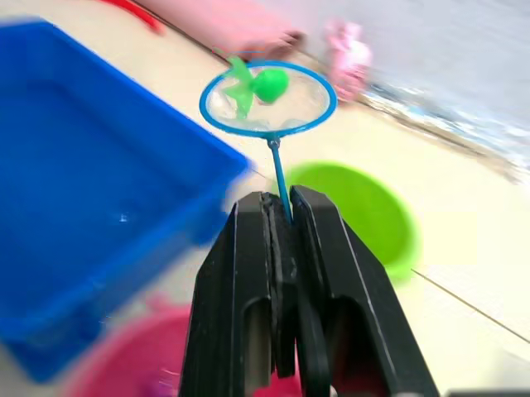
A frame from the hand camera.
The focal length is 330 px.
Q: Image-space vertical direction of the green bucket located at column 379, row 218 relative to the green toy fish located at column 269, row 84: up or down?
A: down
Q: As the image shows it, is the green bucket located at column 379, row 218 left or right of the green toy fish located at column 269, row 84?
A: right
Q: If the green bucket located at column 379, row 218 were pushed to the pink toy fish located at column 350, row 55, would it move closer to the viewer or farther from the viewer?
A: farther
Q: Vertical direction only, in the image: which way is the pink toy fish located at column 350, row 55 from the green bucket located at column 379, row 218, up or down?
A: up
Q: In the robot's view, is the pink toy fish located at column 350, row 55 wider than 0.17 m?
A: Nope
Q: For the green toy fish located at column 269, row 84 to end up at the pink toy fish located at column 350, row 55, does it shift right or left?
A: right
Q: What is the depth of the green bucket located at column 379, row 218 relative to the green toy fish located at column 269, row 84, as seen from the camera: farther or closer?
A: farther
